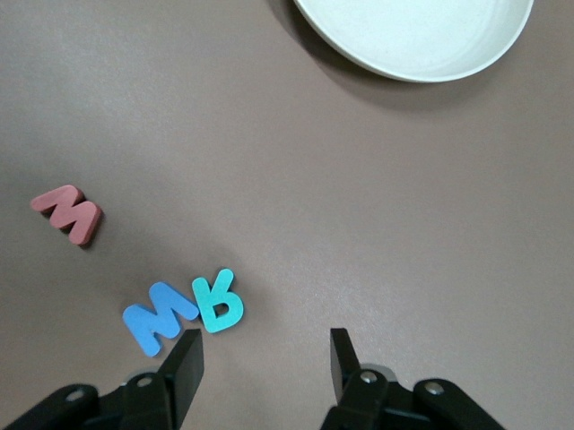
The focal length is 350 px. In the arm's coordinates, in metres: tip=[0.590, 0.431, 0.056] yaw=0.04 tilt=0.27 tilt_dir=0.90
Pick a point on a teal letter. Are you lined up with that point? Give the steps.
Teal letter: at (219, 301)
Where the gripper would land: (254, 318)
Offset right in the image ≈ -0.023 m
Offset up in the image ≈ 0.013 m
Image right, in the arm's axes = (cos(yaw), sin(yaw)) = (cos(0.04), sin(0.04)) = (0.999, 0.040)
Image up, in the arm's axes = (-sin(yaw), cos(yaw)) = (-0.040, 0.999)
Move = offset right × image right + offset up × image up = -0.023 × (0.999, 0.040) + 0.013 × (-0.040, 0.999) = (-0.023, 0.012) m
New position = tip + move = (0.590, 0.431) + (-0.023, 0.012) = (0.567, 0.443) m
Length of the move = √((-0.023)² + 0.012²) = 0.026 m
Lined up (within 0.02 m)? 0.026 ≥ 0.02, so no
